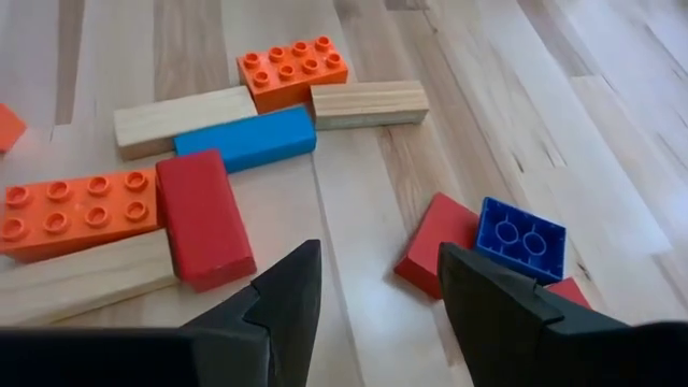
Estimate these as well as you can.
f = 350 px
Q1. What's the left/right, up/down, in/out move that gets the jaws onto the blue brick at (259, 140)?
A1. left by 0.06 metres, then up by 0.02 metres, then forward by 0.10 metres

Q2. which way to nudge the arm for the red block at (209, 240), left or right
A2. left

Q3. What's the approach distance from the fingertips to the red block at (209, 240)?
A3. 0.04 metres

